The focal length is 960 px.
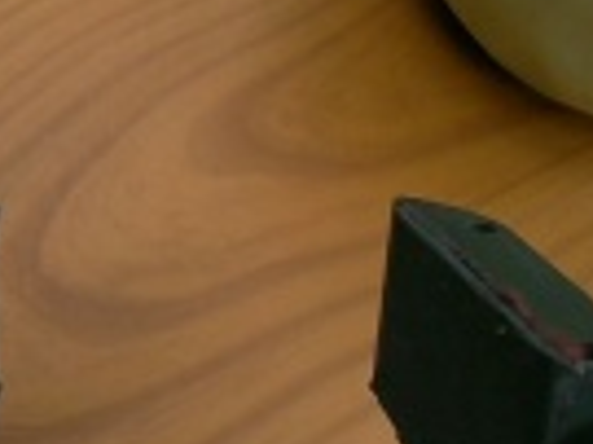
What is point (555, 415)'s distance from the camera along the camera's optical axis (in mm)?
79

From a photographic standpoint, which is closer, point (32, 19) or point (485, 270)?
point (485, 270)

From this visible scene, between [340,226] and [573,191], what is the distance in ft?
0.19

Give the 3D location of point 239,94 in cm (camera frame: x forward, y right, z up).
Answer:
(20.5, -1.3, 2.7)

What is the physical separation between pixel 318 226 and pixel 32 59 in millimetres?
68

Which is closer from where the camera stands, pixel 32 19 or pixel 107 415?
pixel 107 415

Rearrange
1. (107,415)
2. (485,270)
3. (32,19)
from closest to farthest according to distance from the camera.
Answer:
(485,270)
(107,415)
(32,19)

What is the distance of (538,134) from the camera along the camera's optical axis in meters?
0.23

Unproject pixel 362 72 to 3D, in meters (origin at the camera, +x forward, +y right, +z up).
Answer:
(0.218, 0.013, 0.033)

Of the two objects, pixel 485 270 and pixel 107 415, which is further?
pixel 107 415

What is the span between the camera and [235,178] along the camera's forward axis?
7.76 inches

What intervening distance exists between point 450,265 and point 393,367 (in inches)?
0.78

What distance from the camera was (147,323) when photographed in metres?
0.18

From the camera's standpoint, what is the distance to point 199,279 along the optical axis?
0.19 meters

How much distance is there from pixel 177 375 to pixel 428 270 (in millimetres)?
90

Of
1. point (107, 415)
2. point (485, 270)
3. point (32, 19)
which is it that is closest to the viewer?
point (485, 270)

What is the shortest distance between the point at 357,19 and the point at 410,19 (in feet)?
0.04

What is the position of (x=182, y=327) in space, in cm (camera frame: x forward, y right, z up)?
(18.1, -2.2, -2.0)

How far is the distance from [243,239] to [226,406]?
34 mm

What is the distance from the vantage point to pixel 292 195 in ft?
0.66

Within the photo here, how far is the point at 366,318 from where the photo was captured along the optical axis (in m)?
0.20

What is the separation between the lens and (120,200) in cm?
18.6

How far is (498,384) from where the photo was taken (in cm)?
8.6
